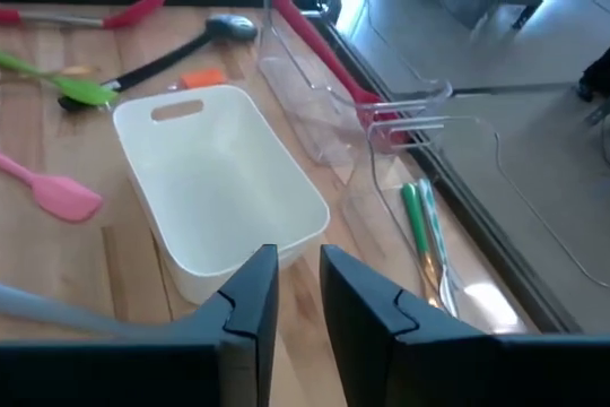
How far am I from the white dish near (217, 180), measured at the fingertips, in cm? Answer in JSON.
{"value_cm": 31.5}
